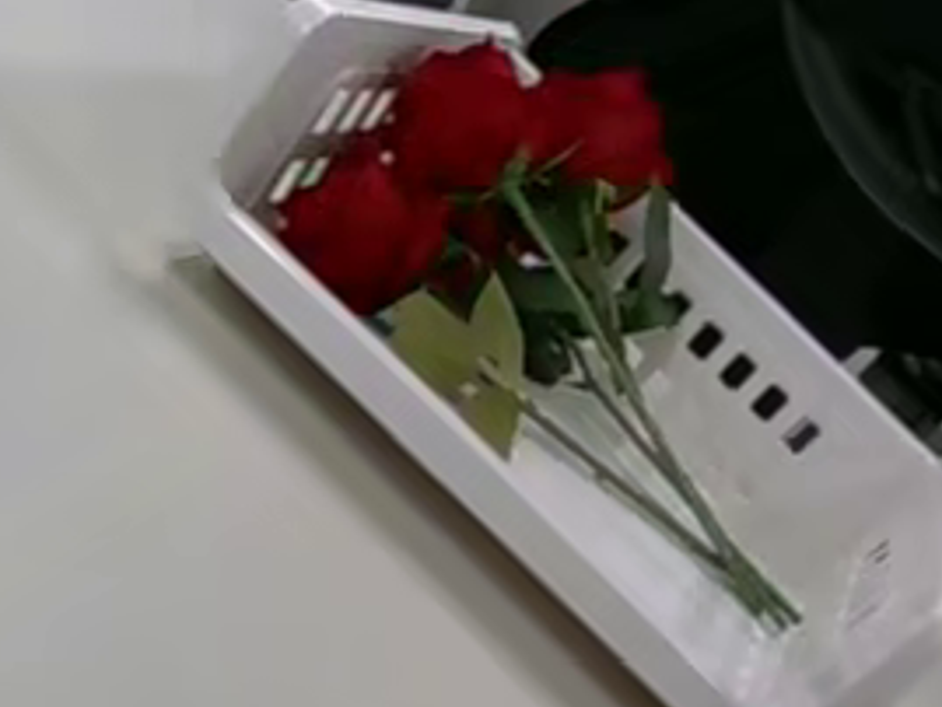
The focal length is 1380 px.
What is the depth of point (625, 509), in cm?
68.6
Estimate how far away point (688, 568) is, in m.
0.686
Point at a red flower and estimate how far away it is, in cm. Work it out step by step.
Location: (362, 232)
Opposite edges: (322, 182), (419, 278)
Size in the image = √((419 - 322)² + (278 - 182)²) = 136 px
Actual size ≈ 6.0 cm
Depth = focal length · actual size / size in the image = 1380 · 6.0 / 136 = 60.9 cm
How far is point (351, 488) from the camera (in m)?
0.540
